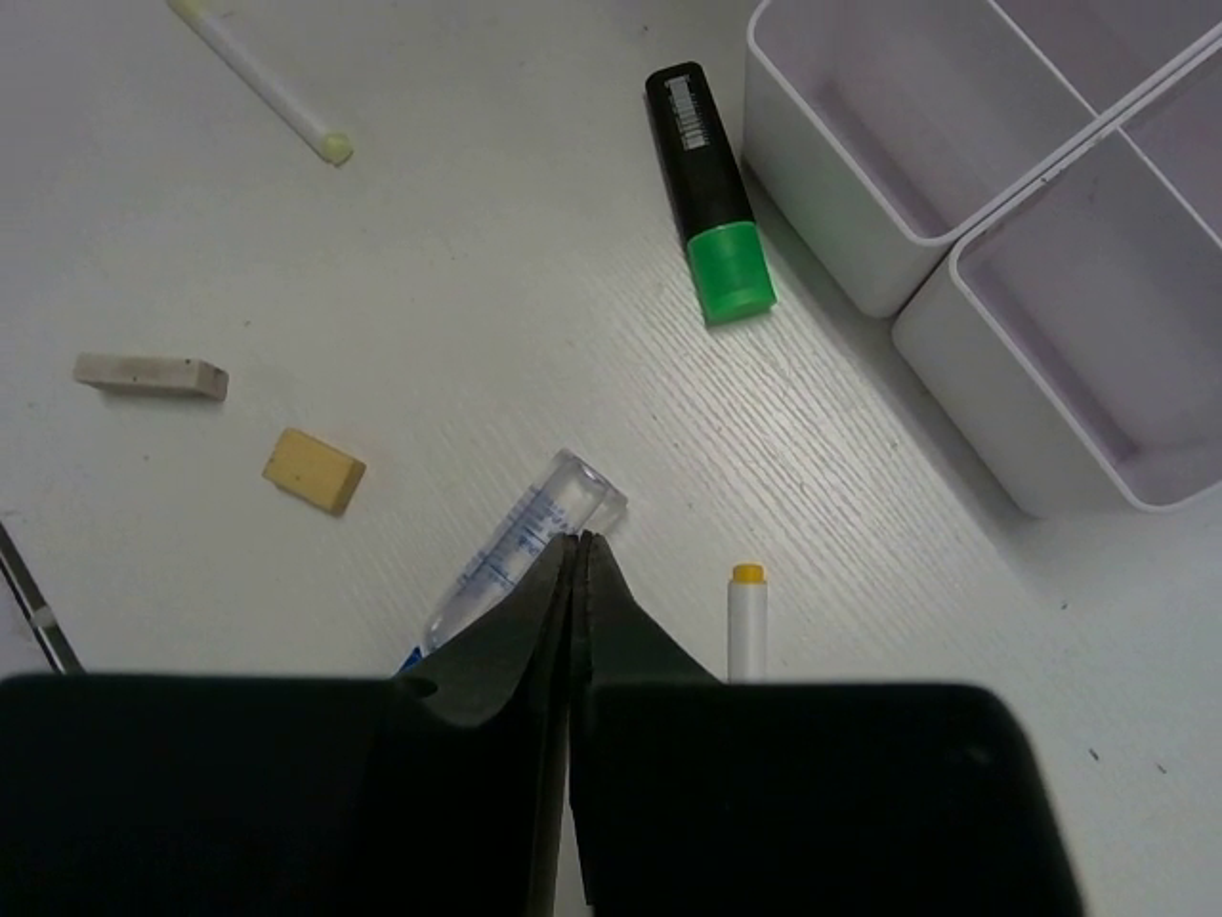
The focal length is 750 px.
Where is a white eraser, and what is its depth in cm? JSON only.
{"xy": [176, 377], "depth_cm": 29.3}
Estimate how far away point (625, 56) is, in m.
0.310
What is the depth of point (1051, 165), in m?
0.201
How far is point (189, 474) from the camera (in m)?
0.306
